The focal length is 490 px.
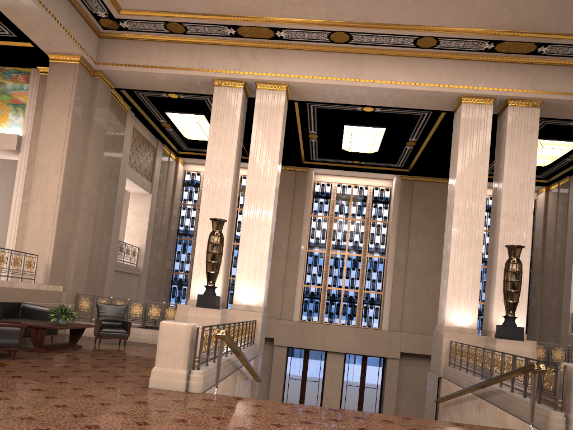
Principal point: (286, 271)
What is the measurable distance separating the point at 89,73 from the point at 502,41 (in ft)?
30.8

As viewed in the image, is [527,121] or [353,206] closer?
[527,121]

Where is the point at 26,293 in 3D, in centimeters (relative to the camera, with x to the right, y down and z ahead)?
(-530, 45, 1003)

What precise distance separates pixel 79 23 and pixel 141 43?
4.61 feet

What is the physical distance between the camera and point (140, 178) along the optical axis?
1558cm

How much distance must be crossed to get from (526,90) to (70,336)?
1092cm

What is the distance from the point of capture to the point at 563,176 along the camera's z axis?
16303 mm

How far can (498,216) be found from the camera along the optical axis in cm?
1115

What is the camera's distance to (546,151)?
14052mm

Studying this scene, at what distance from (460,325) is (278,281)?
27.1ft

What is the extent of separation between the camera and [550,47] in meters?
10.5

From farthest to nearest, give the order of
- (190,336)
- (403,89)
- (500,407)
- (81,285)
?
(81,285), (403,89), (500,407), (190,336)

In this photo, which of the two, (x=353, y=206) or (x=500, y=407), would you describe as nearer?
(x=500, y=407)

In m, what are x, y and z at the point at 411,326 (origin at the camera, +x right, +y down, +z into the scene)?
(4.44, 1.94, 17.51)

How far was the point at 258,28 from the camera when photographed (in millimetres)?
10964

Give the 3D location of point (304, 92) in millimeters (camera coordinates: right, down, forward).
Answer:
(440, -4342, 11930)

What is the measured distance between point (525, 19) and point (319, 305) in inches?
443

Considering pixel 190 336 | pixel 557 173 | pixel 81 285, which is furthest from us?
pixel 557 173

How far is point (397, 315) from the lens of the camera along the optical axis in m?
17.6

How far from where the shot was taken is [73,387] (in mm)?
5461

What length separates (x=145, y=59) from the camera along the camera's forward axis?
38.5 feet

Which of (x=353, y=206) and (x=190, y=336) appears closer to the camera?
(x=190, y=336)

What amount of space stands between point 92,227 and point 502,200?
32.1 feet
